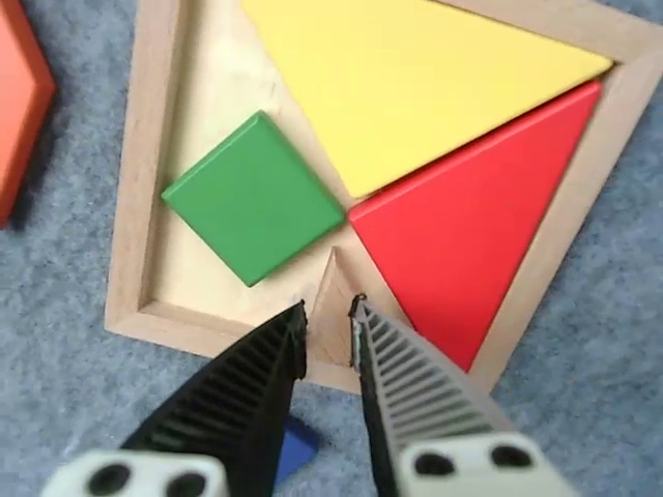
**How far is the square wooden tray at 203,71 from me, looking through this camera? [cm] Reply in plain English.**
In this image, the depth of the square wooden tray at 203,71 is roughly 11.9 cm.

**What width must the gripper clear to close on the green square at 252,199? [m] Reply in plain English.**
The span of the green square at 252,199 from edge to edge is 0.035 m.

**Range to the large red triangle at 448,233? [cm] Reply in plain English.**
From the viewpoint of this photo, the large red triangle at 448,233 is 12.7 cm away.

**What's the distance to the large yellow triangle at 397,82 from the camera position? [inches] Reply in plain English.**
From the lens, the large yellow triangle at 397,82 is about 4.4 in away.

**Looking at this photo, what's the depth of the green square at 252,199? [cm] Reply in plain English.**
The estimated depth of the green square at 252,199 from the camera is 12.3 cm.

